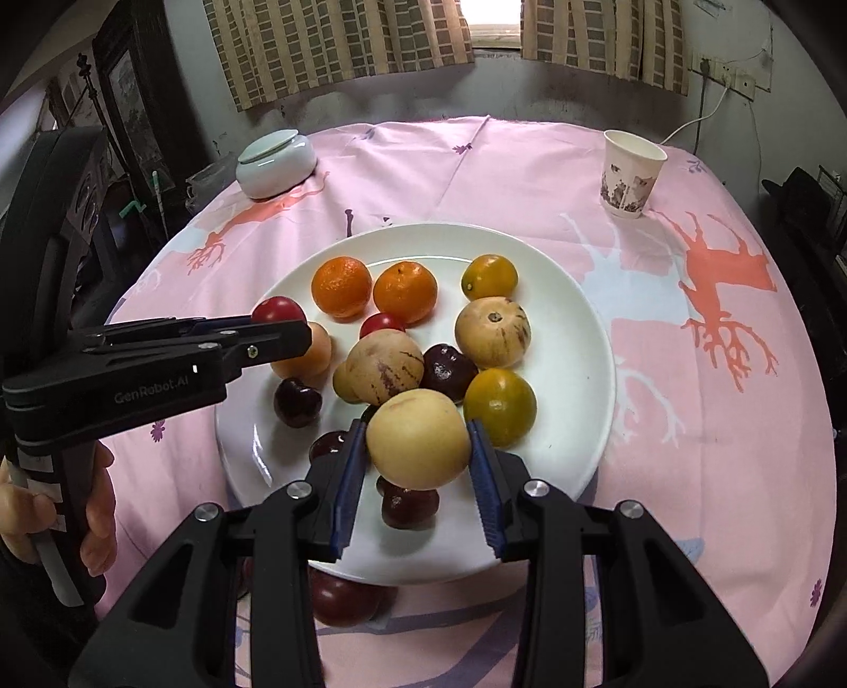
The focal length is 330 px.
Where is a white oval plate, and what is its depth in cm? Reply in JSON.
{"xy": [569, 364], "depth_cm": 18.6}
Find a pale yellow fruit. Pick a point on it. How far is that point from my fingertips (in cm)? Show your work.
Where the fingertips would meet: at (422, 435), depth ~ 12.9 cm
Pale yellow fruit: at (419, 443), depth ~ 10.1 cm
Ahead = object depth - fingertip depth = 10.1 - 12.9 = -2.8 cm
Right of the fingertips ~ -0.1 cm
Down from the fingertips ~ -0.5 cm
Straight-line distance = sqrt(ahead**2 + right**2 + down**2) = sqrt((-2.8)**2 + (-0.1)**2 + (-0.5)**2) = 2.8 cm
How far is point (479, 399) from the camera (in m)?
0.16
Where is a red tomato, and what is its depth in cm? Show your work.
Location: (377, 318)
Edges: (361, 326), (401, 321)
Span in the image = sqrt((401 - 361)**2 + (326 - 321)**2) = 40 px
Physical span ~ 2.6 cm
Distance = focal length * physical span / span in the image = 330 * 2.6 / 40 = 21.4 cm
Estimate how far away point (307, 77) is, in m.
0.81
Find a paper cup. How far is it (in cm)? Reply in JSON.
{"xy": [633, 163], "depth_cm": 22.7}
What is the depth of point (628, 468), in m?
0.15
